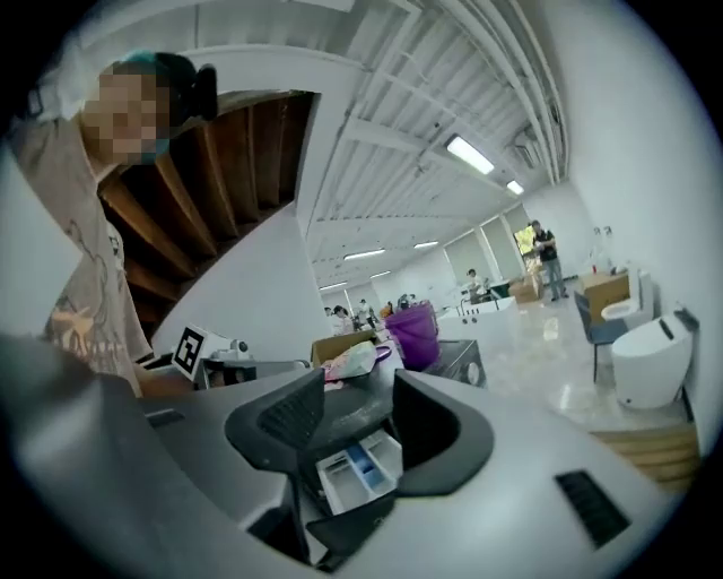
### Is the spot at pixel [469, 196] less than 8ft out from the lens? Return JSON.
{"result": false}

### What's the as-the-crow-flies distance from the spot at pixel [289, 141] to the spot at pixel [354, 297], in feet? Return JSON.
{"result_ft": 13.3}

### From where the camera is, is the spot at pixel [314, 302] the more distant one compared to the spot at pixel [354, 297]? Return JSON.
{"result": false}

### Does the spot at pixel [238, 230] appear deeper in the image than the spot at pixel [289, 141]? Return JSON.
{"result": true}

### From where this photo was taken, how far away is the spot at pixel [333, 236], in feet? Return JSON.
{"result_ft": 10.6}

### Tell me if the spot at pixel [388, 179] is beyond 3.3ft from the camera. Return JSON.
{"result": true}

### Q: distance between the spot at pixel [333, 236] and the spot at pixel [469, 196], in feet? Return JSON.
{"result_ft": 10.0}

